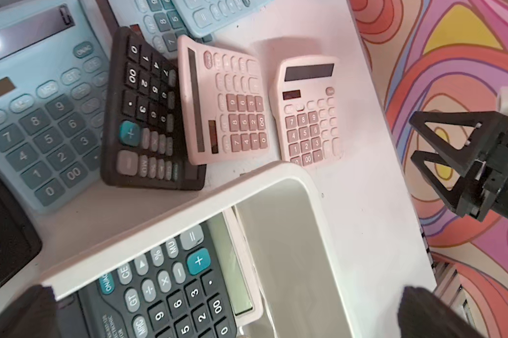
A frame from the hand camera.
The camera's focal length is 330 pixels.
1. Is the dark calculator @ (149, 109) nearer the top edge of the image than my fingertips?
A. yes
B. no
A.
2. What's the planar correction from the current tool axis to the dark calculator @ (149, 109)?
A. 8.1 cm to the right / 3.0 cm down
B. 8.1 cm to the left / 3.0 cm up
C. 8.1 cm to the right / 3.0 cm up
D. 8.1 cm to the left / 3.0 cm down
D.
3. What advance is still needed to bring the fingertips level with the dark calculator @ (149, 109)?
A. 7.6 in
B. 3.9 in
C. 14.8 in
A.
